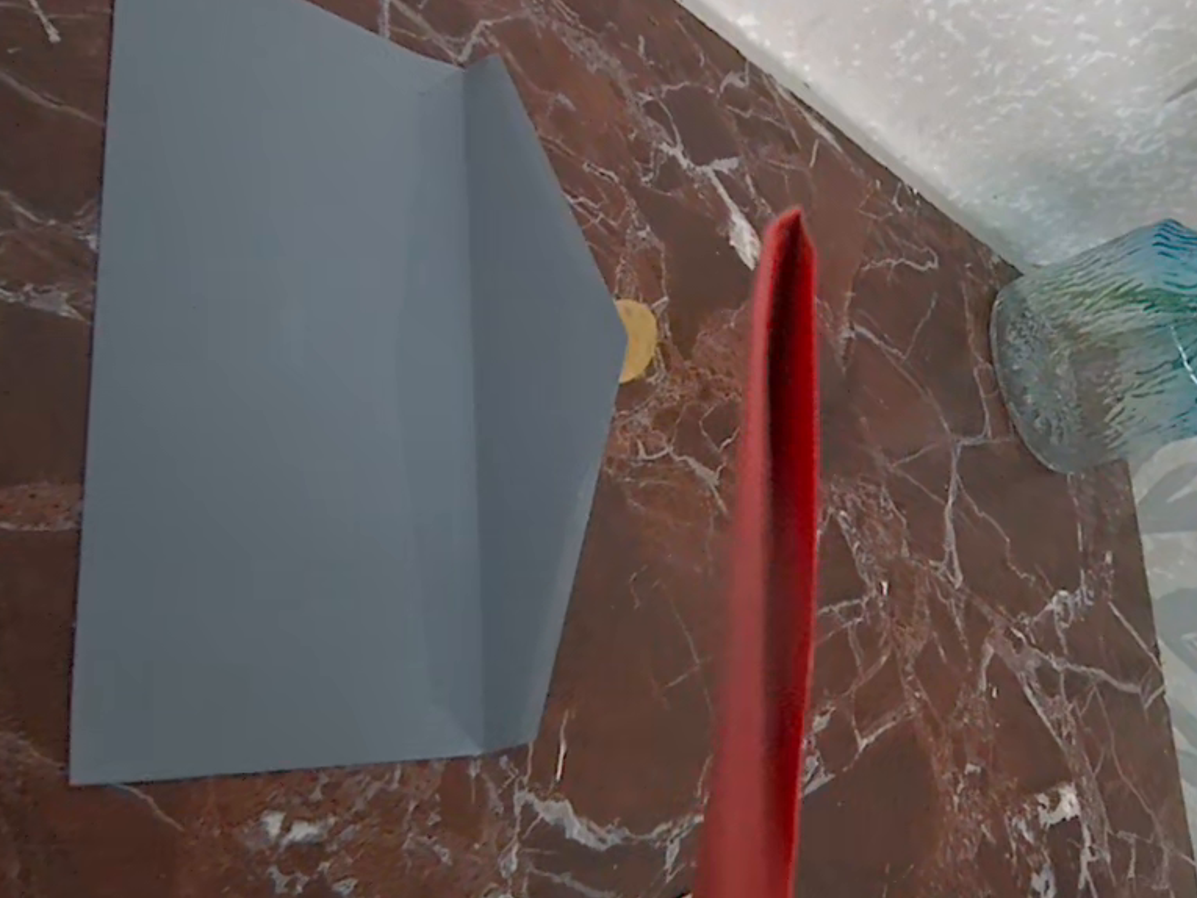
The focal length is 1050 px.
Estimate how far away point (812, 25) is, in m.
0.570
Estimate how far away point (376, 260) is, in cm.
33.2
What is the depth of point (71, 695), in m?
0.239
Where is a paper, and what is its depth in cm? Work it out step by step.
Pixel: (352, 385)
Opposite edges: (331, 764), (378, 38)
Size in pixels = √((378 - 331)² + (764 - 38)²) = 728 px
True size ≈ 21.9 cm
Distance from the camera = focal length × true size / size in pixels = 1050 × 21.9 / 728 = 31.6 cm
